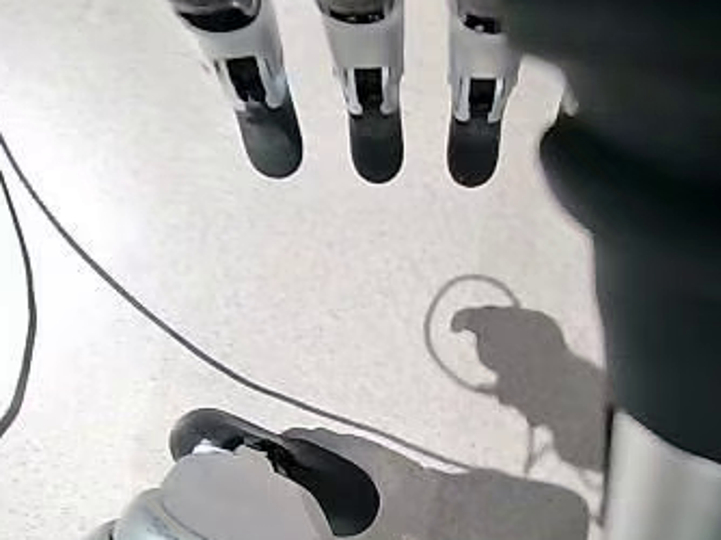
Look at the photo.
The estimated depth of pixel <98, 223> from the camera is 61.0cm.
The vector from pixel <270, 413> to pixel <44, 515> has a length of 20.4cm.
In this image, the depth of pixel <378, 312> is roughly 65.9cm.
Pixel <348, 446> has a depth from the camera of 63.4cm.
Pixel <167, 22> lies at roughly 64.9cm from the camera.
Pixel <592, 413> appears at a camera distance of 68.6cm.
